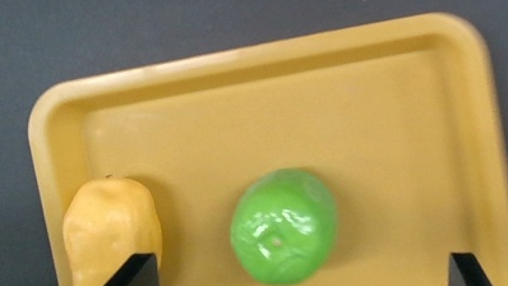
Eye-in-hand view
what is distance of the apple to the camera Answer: 29.9 cm.
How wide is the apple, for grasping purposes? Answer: 6.8 cm.
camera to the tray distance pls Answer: 36.5 cm.
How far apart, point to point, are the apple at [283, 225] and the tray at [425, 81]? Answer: 14.9 cm.
